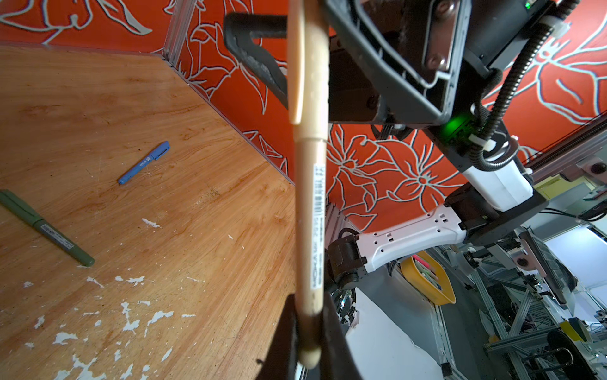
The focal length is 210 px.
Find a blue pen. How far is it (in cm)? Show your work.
Location: (159, 152)
Opposite edges: (119, 183), (169, 143)
Span in the image = √((169 - 119)² + (183 - 143)²) = 64 px
Actual span ≈ 12.9 cm
Distance from the camera = focal length × actual span / span in the image = 210 × 12.9 / 64 = 42.3 cm
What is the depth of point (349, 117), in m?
0.145
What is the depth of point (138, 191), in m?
0.384
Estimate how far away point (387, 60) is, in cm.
8.5
